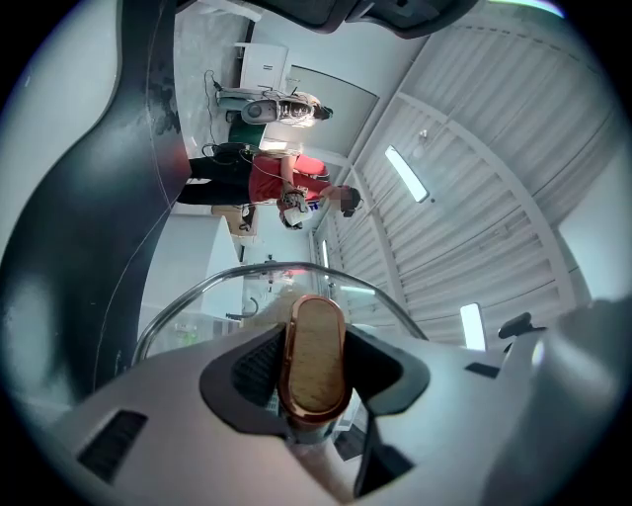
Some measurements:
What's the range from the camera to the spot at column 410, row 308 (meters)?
The camera is 1.905 m from the spot at column 410, row 308.
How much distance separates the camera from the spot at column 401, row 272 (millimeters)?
2159 mm from the camera.
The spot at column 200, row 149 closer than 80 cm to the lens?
Nope.
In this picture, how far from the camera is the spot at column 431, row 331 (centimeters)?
About 152.5 cm.
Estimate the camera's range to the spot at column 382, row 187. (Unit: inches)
Approximately 104.9 in.
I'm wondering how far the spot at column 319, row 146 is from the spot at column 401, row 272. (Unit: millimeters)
~3233 mm
